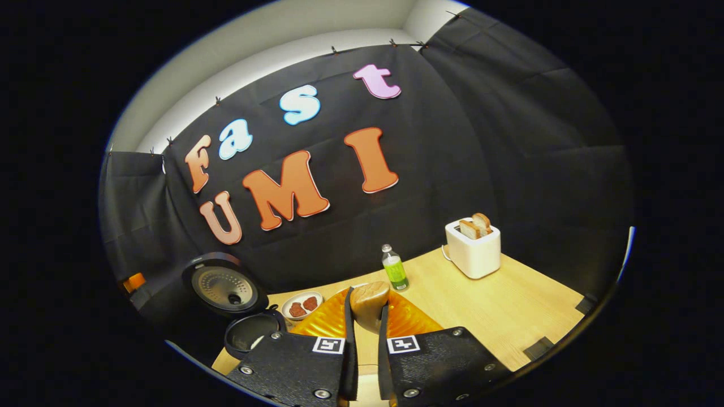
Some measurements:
What depth does the camera see the wooden spoon at (369,298) at? Answer in a sentence.
The camera is separated from the wooden spoon at (369,298) by 103 mm.
what is distance of the surface at (333,334) to the camera
Answer in a sentence.
The depth at the surface at (333,334) is 73 mm.
Between the green bottle at (393,270) and the small plate at (297,306), which is further from where the shot was taken? Answer in a sentence.
For the small plate at (297,306) versus the green bottle at (393,270), the deeper object is the small plate.
Identify the one closer to the camera: the white toaster at (474,246) or the surface at (311,311). Answer in a sentence.
Depth-wise, of the white toaster at (474,246) and the surface at (311,311), the nearer is the white toaster at (474,246).
How far does the surface at (415,161) lie from the point of view of this shot? Answer in a sentence.
The estimated depth of the surface at (415,161) from the camera is 766 mm.
Would you say the surface at (379,274) sits under 2000 mm away from the camera? Write 1 for yes and 0 for no.
1
i need the depth for the surface at (327,181)
Answer in a sentence.
The surface at (327,181) sits 774 mm from the camera.
Tell me the distance between the camera and the surface at (294,89). Answer in a sentence.
The distance from the camera to the surface at (294,89) is 689 mm.
